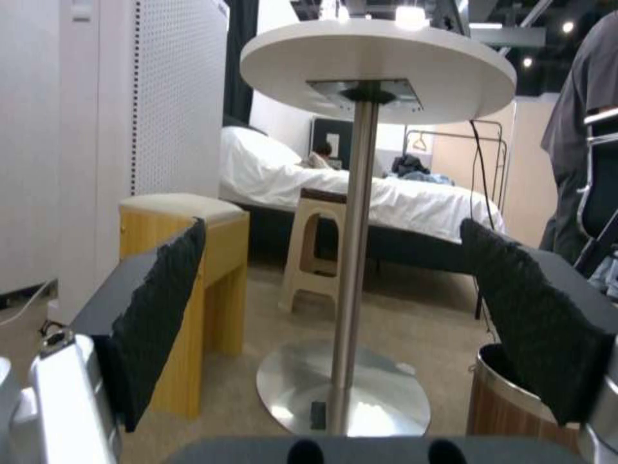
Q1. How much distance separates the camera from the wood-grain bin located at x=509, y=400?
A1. About 595 millimetres from the camera.

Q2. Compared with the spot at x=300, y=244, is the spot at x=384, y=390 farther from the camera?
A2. No.

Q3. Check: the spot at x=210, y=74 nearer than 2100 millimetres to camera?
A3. Yes.

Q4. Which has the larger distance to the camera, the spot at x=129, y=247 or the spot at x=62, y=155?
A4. The spot at x=62, y=155 sits farther back.

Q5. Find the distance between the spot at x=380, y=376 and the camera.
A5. The depth is 1107 millimetres.

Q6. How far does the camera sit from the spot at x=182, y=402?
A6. It's roughly 846 millimetres from the lens.

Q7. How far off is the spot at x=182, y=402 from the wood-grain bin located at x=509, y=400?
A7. About 773 millimetres, straight-line.

